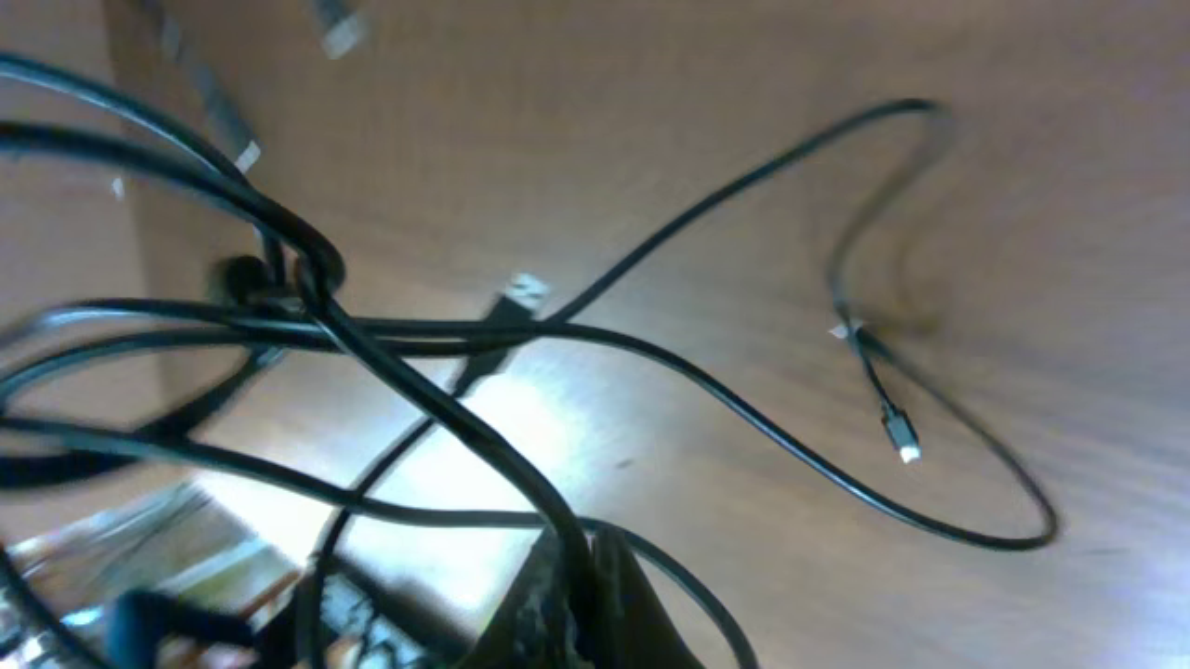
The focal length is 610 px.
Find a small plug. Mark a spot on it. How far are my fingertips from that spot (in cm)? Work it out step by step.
Where the fingertips would meet: at (588, 554), depth ≈ 9.5 cm
Small plug: at (899, 426), depth ≈ 27.2 cm
Ahead = object depth - fingertip depth = 27.2 - 9.5 = 17.7 cm
Right of the fingertips ≈ 14.0 cm
Down from the fingertips ≈ 0.7 cm
Straight-line distance = √(ahead² + right² + down²) = √(17.7² + 14.0² + 0.7²) = 22.6 cm
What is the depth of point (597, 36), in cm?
31.6
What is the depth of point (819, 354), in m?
0.288
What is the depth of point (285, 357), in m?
0.576
